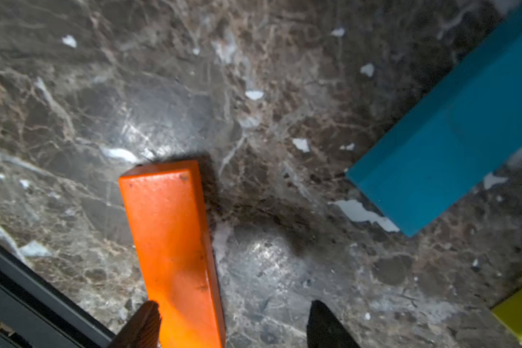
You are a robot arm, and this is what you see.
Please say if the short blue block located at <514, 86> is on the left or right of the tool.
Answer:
right
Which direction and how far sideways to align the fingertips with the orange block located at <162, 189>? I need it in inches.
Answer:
left 1.0 inches
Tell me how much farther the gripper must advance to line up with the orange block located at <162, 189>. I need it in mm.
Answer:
approximately 16 millimetres
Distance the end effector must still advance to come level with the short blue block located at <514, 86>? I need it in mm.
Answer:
approximately 15 millimetres
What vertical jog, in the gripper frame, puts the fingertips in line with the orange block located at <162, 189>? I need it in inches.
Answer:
up 1.6 inches
